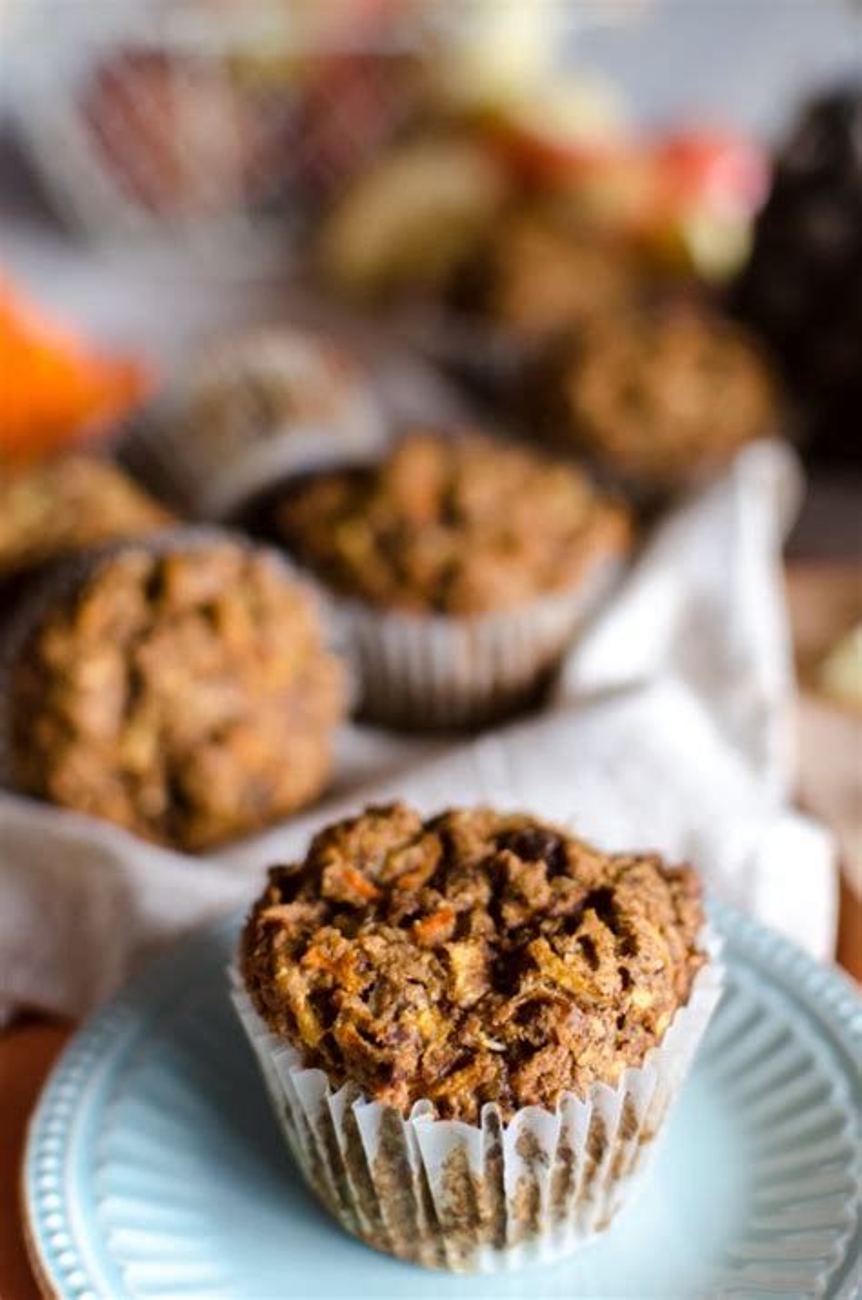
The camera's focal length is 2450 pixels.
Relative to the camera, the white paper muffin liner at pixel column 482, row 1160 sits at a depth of 34.8 cm.
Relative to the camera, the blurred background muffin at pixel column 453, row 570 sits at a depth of 50.2 cm.
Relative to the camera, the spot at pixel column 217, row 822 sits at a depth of 44.9 cm.
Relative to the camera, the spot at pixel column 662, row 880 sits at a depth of 37.6 cm.
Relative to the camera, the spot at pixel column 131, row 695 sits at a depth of 44.7 cm.
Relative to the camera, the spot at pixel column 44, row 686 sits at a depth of 44.6 cm.
